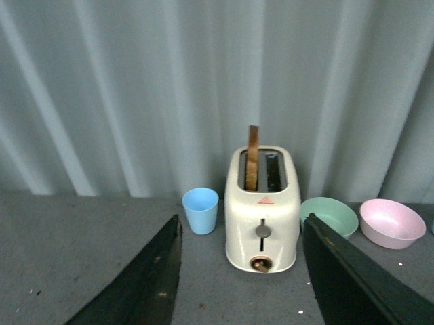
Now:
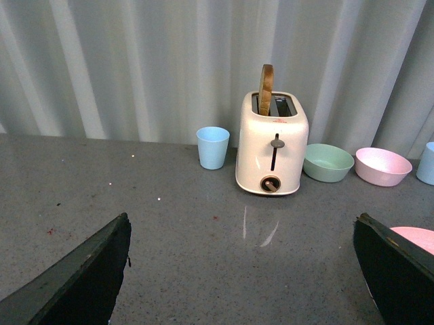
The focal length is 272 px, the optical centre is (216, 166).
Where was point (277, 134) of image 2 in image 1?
[263, 219]
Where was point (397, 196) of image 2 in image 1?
[409, 263]
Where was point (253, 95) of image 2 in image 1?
[241, 153]
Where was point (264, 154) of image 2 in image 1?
[251, 237]
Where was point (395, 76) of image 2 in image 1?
[400, 125]
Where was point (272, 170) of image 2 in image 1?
[261, 250]
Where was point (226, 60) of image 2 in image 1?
[210, 114]
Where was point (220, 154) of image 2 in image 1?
[210, 220]
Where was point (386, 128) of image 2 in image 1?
[395, 174]
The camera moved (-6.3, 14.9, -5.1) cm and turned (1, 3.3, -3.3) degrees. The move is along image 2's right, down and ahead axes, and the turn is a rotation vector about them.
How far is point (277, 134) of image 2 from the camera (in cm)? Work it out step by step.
Same point in image 1: (263, 219)
Lens distortion: small
With the camera's turn undone = (263, 219) rotated by (-1, -3.3, 3.3) degrees = (244, 226)
Parallax in y = 226 − 134 = 92 px
Pixels from centre = 226 − 166 = 60 px
Depth = (focal length × move down − pixels from centre × move ahead) ÷ parallax = (272 × 14.9 − 60 × (-5.1)) ÷ 92 = (4052.8 − (-306)) ÷ 92 = 4358.8 ÷ 92 = 47.4 cm
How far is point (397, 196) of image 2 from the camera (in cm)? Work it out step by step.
Same point in image 1: (409, 263)
Lens distortion: small
With the camera's turn undone = (409, 263) rotated by (-1, -3.3, 3.3) degrees = (382, 275)
Parallax in y = 275 − 196 = 79 px
Pixels from centre = 275 − 166 = 109 px
Depth = (focal length × move down − pixels from centre × move ahead) ÷ parallax = (272 × 14.9 − 109 × (-5.1)) ÷ 79 = (4052.8 − (-555.9)) ÷ 79 = 4608.7 ÷ 79 = 58.3 cm
